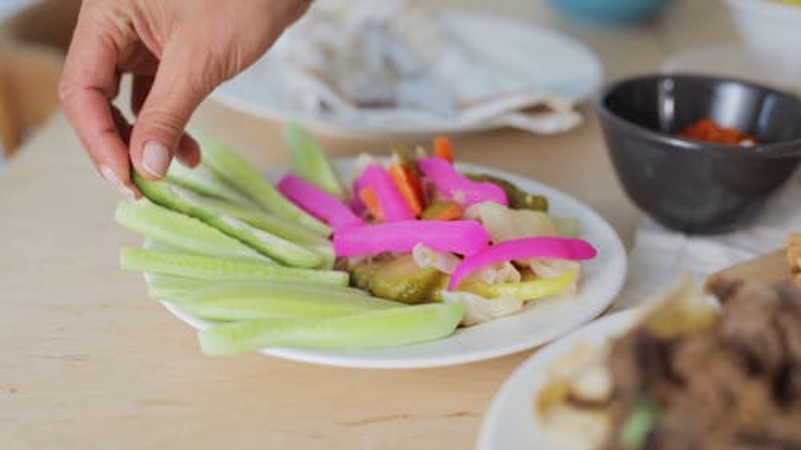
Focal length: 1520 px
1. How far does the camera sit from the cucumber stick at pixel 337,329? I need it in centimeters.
around 65.8cm
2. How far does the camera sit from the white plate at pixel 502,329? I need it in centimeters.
around 68.5cm
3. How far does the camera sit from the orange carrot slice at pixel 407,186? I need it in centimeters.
around 77.3cm
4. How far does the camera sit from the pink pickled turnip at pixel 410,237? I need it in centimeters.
around 72.5cm
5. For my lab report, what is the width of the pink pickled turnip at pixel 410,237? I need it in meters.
around 0.014m
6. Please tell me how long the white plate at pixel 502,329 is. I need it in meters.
around 0.203m
